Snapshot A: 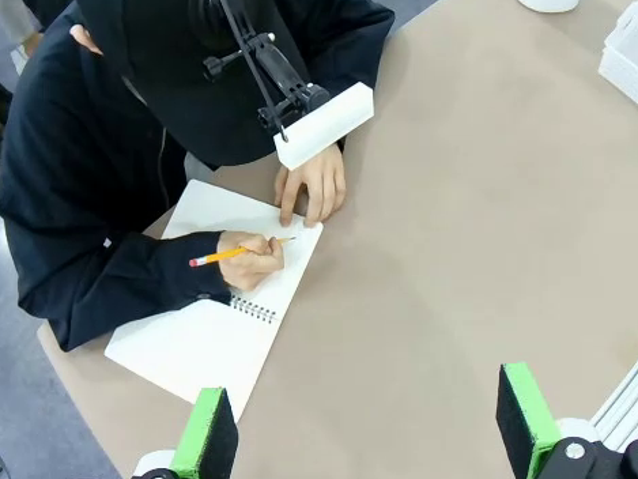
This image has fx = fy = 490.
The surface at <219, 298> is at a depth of 62.6cm.
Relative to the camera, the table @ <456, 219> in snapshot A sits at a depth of 62.7cm.
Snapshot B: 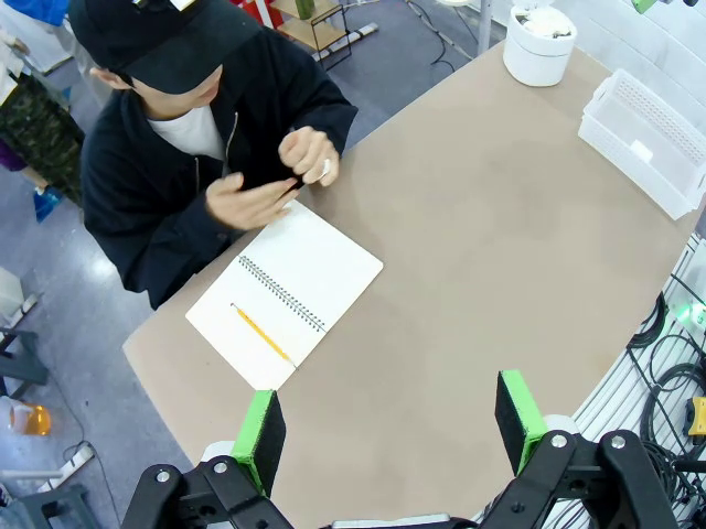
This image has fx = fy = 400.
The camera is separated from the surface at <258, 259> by 66.5cm.
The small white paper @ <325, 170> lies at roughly 59.3cm from the camera.
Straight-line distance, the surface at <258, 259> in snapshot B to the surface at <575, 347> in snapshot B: 53.9cm.
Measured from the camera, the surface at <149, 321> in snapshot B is 65.6cm away.
